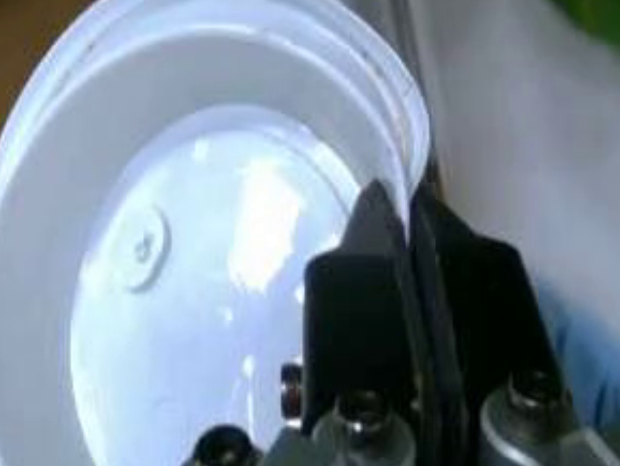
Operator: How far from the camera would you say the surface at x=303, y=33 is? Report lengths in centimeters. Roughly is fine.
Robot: Maybe 17 cm.
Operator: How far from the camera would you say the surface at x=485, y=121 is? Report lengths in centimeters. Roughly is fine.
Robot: Maybe 54 cm.
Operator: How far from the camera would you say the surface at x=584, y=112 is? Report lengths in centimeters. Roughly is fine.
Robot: Maybe 47 cm.
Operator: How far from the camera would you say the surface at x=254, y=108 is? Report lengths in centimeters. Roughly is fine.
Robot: Maybe 17 cm.
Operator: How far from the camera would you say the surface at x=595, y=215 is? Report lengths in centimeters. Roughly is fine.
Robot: Maybe 51 cm.
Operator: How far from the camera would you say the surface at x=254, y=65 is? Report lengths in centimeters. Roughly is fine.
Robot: Maybe 17 cm.
